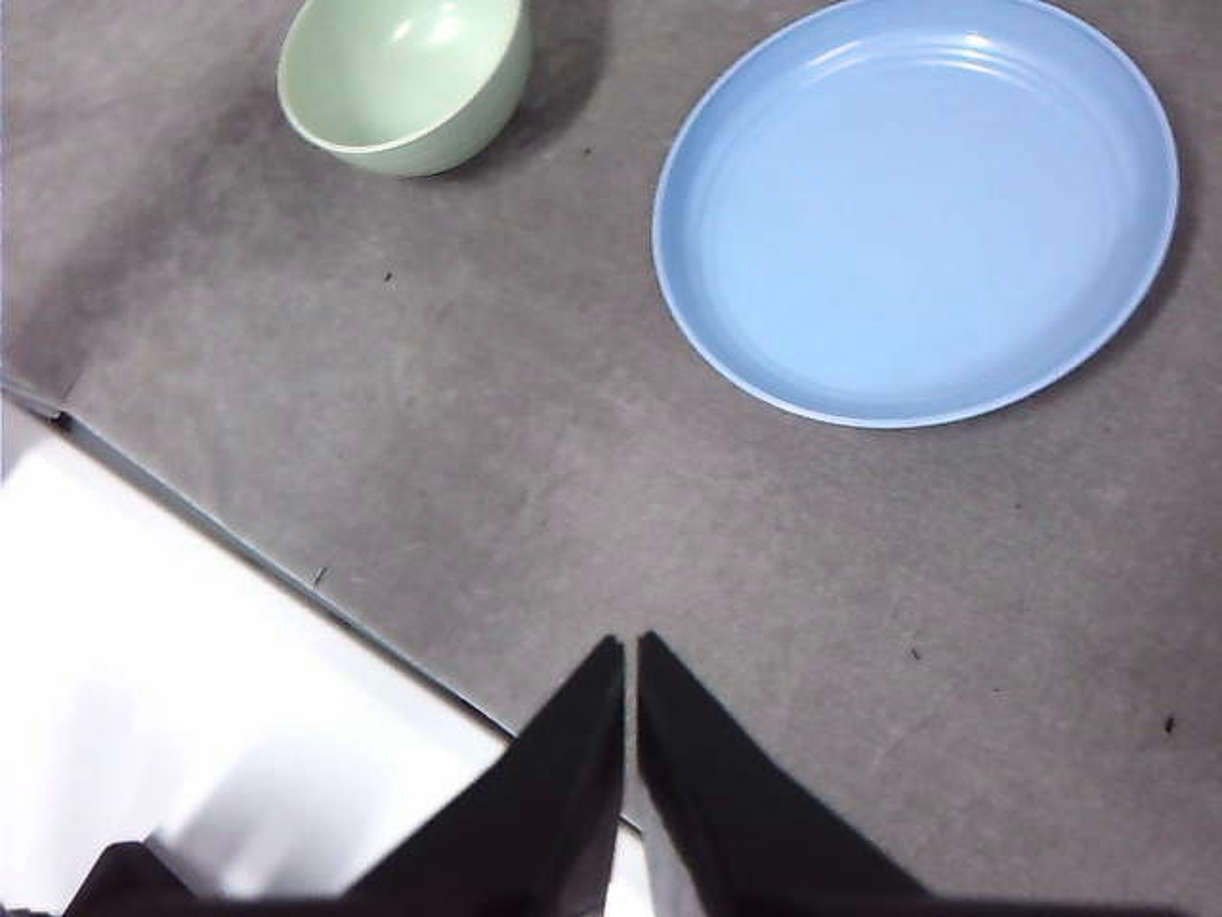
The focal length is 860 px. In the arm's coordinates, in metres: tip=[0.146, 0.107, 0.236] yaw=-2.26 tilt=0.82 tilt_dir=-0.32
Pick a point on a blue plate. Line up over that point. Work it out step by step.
Blue plate: at (913, 209)
Going straight down, the gripper lands at: (840, 749)
Gap right in the image ~ 0.051 m
Gap up in the image ~ 0.215 m
Image right, in the arm's axes = (cos(yaw), sin(yaw)) = (cos(-2.26), sin(-2.26)) = (-0.636, -0.772)
Image up, in the arm's axes = (-sin(yaw), cos(yaw)) = (0.772, -0.636)
Move = gap right * image right + gap up * image up = 0.051 * (-0.636, -0.772) + 0.215 * (0.772, -0.636) = (0.134, -0.176) m
New position = tip + move = (0.146, 0.107) + (0.134, -0.176) = (0.280, -0.069) m
Length of the move = sqrt(0.134**2 + (-0.176)**2) = 0.221 m
Already lined up (within 0.02 m)? 0.221 >= 0.02, so no
